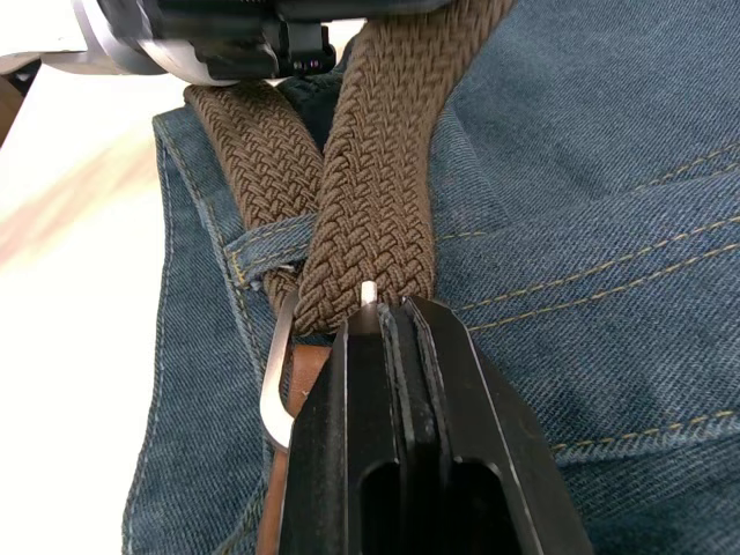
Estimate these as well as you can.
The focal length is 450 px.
What depth would a depth sensor at the camera report for pixel (618, 471)? Give it in m. Roughly is fine. Leave out the unit.
0.08
Say which is nearer to the lens: pixel (651, 490) or pixel (608, 285).
pixel (651, 490)
What's the length of the vector from the silver buckle near (273, 386) to pixel (618, 471)? Give it in m. Roughly is fine. Leave out the unit.
0.06
Pixel (50, 228): less than 0.56 m from camera? True or false?
true
How far does the camera sit from the silver buckle near (273, 386)? Give it in m. Roughly is fine. Leave out the unit.
0.09
